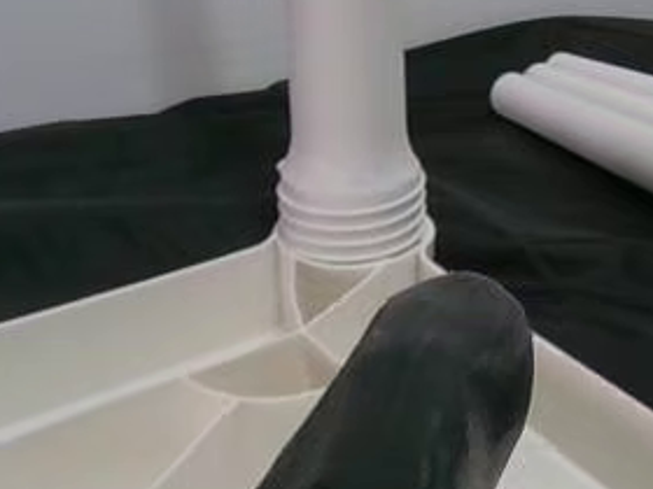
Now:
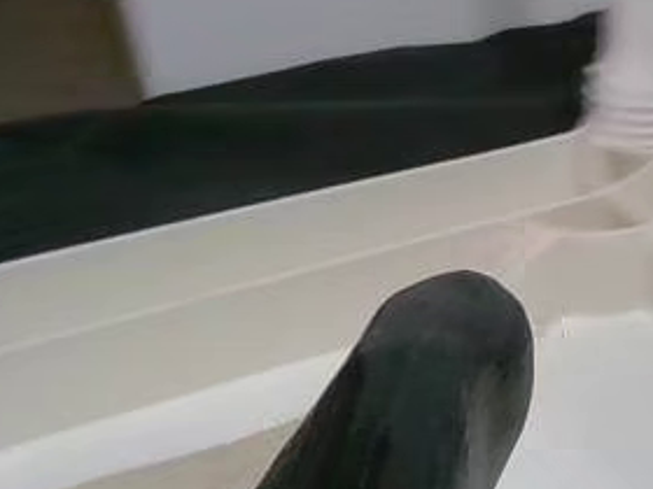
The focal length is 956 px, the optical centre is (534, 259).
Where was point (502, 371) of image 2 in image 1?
on the gripper
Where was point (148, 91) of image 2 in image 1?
out of view
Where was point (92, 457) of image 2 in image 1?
out of view
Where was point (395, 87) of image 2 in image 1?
[44, 178]
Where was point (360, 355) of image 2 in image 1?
on the gripper
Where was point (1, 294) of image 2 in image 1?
out of view
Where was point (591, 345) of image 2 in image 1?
out of view
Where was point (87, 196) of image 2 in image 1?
out of view
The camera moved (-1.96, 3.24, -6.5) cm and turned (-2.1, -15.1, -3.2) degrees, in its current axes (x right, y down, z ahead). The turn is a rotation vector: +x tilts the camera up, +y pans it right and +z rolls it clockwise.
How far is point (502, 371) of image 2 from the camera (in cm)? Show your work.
Same point in image 1: it moves with the camera, so can't triangulate
Estimated depth ≈ 9.1 cm
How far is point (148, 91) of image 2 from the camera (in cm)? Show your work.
Same point in image 1: out of view, so can't triangulate
Estimated depth ≈ 51.1 cm
